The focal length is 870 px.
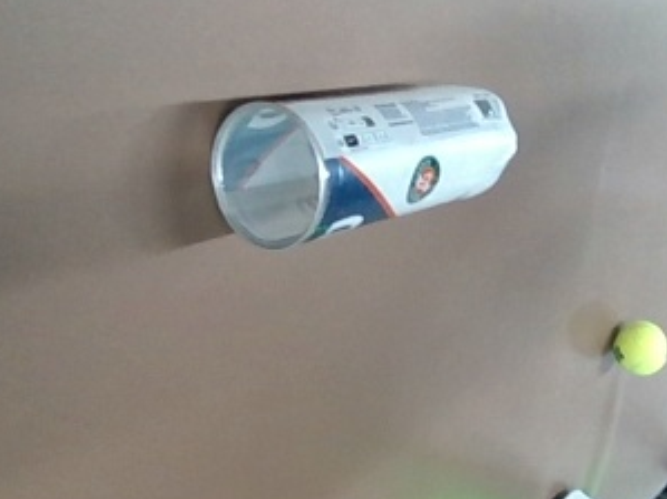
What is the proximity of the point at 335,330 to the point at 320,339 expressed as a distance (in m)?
0.017

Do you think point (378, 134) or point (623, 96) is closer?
point (378, 134)

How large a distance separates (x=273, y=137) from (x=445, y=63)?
0.737 ft

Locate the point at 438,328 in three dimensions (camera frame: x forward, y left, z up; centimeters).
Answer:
(71.1, -8.7, -6.6)

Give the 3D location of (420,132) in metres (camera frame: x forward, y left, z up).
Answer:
(0.481, -0.048, 0.064)

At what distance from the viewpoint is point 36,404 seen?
407 millimetres

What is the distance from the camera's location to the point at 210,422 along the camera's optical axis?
1.680 feet

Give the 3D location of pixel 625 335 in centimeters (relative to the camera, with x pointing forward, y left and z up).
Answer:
(108.7, -37.2, -11.0)

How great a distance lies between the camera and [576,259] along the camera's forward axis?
92.0cm

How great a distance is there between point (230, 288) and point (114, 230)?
0.095 meters

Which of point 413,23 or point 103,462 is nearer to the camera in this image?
point 103,462

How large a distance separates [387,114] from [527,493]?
2.225 feet

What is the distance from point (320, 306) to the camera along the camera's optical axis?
1.876 ft

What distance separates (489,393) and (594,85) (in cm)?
31.1

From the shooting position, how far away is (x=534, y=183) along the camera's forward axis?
78.3 centimetres

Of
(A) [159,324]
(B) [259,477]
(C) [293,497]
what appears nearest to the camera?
(A) [159,324]

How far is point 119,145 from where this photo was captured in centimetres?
41.0

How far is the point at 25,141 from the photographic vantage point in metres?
0.371

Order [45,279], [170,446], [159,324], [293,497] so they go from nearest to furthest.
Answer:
[45,279] → [159,324] → [170,446] → [293,497]

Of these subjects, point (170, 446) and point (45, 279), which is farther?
point (170, 446)

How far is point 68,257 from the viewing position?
40.2 cm

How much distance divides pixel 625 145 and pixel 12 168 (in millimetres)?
736

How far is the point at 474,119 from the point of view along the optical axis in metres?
0.525
